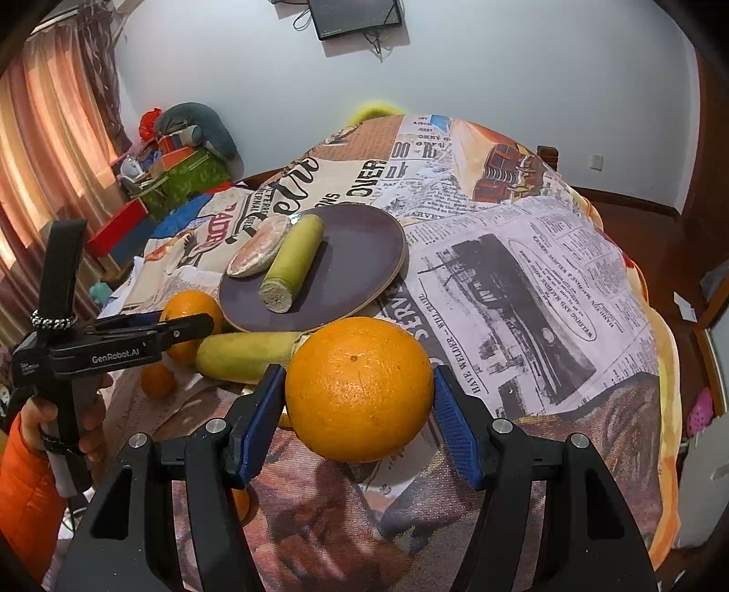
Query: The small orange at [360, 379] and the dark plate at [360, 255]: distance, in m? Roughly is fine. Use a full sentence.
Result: The distance from the small orange at [360, 379] to the dark plate at [360, 255] is 0.19 m.
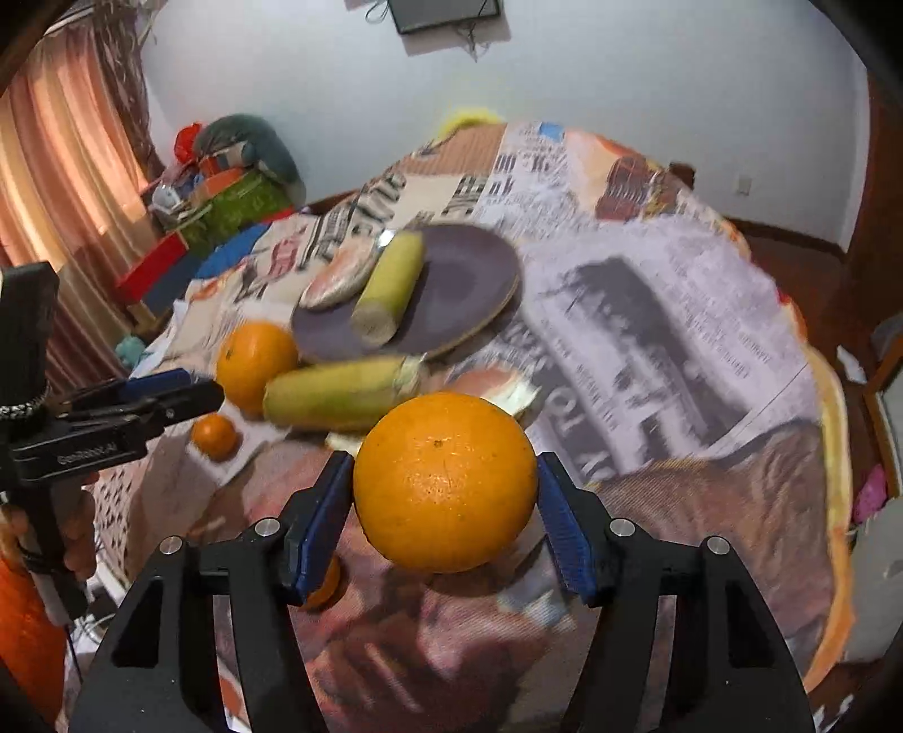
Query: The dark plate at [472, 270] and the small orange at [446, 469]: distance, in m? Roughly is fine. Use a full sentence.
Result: The distance from the dark plate at [472, 270] to the small orange at [446, 469] is 0.21 m.
